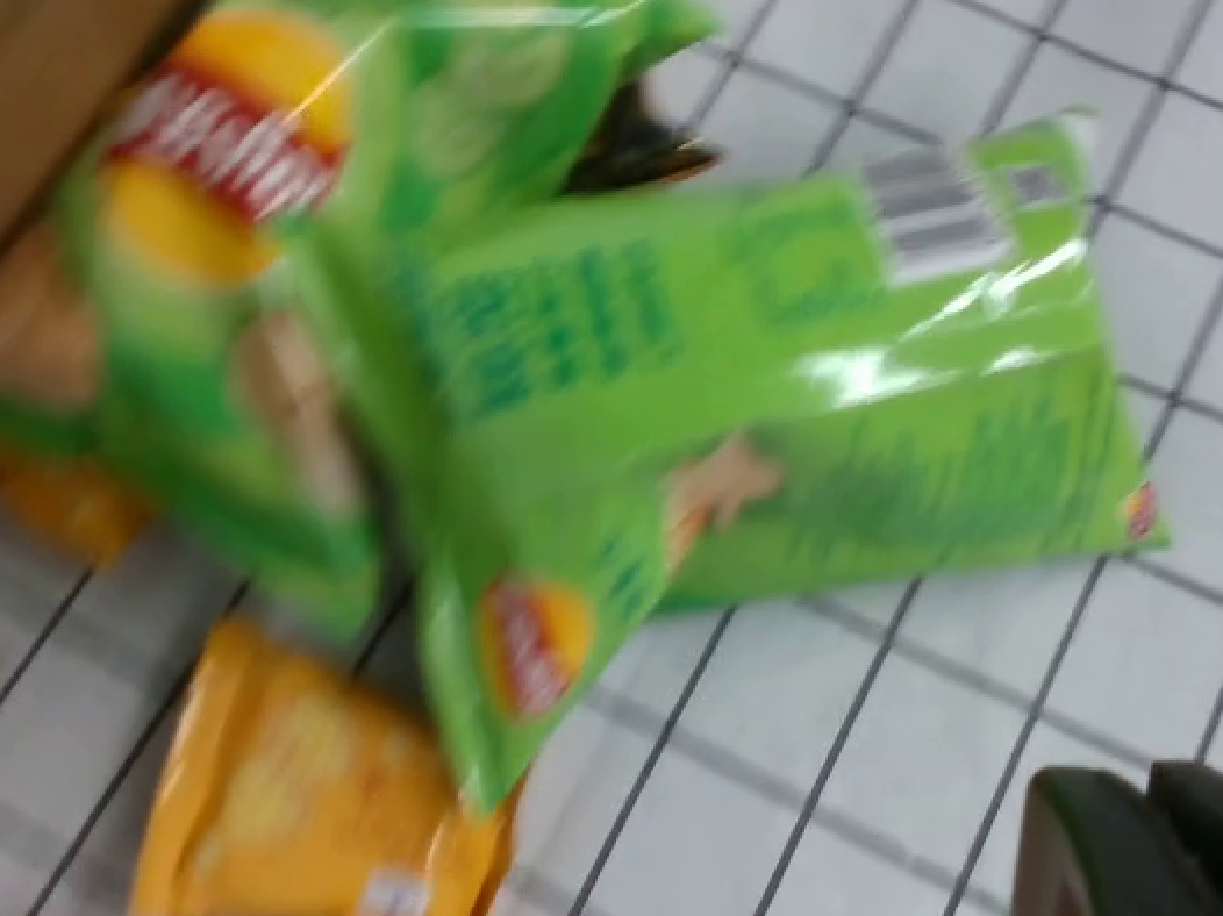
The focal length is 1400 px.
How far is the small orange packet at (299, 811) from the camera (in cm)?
32.9
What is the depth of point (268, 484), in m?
0.310
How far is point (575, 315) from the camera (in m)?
0.307
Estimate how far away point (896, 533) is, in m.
0.334
